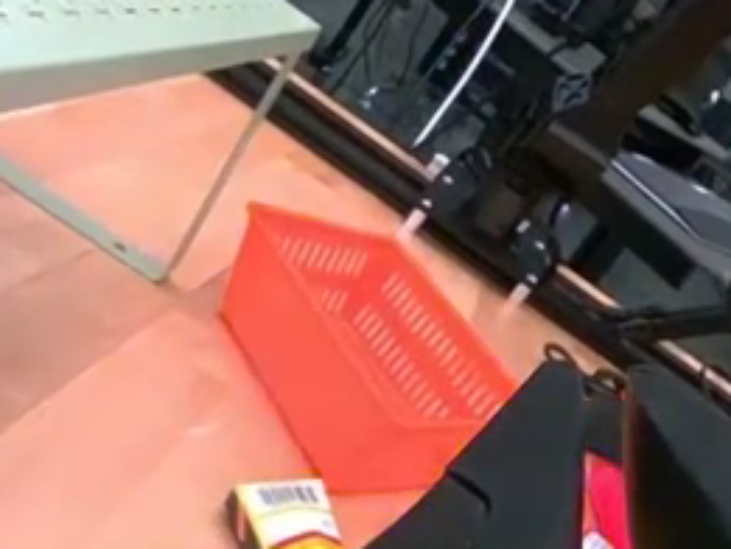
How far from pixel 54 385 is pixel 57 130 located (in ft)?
0.824

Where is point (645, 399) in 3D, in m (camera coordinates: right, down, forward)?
(0.029, 0.013, 0.092)

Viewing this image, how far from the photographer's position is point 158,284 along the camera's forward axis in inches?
21.05

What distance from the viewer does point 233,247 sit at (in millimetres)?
619

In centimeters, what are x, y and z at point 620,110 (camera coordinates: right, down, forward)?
(19.9, -12.8, 68.4)

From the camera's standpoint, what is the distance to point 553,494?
71mm

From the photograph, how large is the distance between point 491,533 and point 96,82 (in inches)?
8.58

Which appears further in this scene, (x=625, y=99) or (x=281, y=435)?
(x=625, y=99)

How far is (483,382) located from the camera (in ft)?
1.761

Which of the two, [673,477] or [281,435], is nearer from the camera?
[673,477]

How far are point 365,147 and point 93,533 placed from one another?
0.537 meters

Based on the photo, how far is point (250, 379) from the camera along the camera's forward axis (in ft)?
1.647

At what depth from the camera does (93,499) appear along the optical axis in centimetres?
37.7

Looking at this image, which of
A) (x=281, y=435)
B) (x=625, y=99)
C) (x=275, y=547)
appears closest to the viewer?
(x=275, y=547)

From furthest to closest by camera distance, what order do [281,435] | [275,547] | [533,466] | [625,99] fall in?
[625,99] > [281,435] > [275,547] > [533,466]

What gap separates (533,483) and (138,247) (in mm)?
502

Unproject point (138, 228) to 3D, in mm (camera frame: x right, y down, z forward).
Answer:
(-133, -28, 573)

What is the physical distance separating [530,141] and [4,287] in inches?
16.97

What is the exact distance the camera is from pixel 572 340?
0.818 metres

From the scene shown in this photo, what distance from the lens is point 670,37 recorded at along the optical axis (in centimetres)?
61.0

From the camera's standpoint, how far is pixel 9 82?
0.711 ft

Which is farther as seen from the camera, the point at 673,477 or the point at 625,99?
the point at 625,99

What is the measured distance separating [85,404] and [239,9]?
18.5cm
